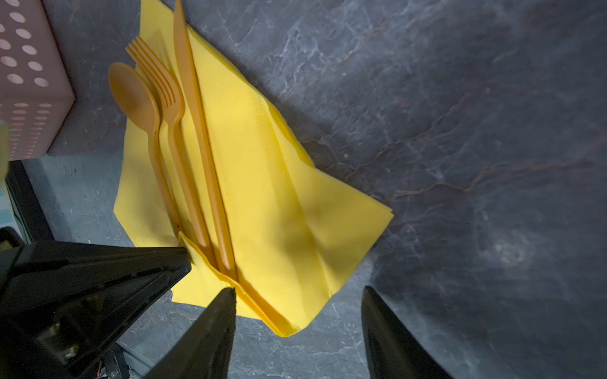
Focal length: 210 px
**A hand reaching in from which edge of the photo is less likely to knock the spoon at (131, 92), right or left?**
right

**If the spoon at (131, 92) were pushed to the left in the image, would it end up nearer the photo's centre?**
no

